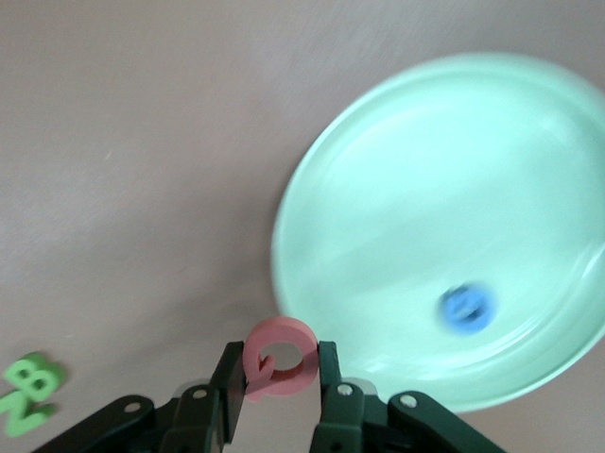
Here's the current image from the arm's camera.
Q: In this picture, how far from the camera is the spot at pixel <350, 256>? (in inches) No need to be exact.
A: About 9 in from the camera.
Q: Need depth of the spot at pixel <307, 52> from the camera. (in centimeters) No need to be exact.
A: It's about 20 cm away.
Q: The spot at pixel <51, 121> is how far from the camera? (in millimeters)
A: Approximately 206 mm.
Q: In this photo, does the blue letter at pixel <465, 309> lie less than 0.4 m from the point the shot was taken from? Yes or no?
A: Yes.
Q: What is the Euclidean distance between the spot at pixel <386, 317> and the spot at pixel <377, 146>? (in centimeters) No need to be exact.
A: Roughly 10 cm in a straight line.
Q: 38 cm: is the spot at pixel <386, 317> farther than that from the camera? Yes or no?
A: No.
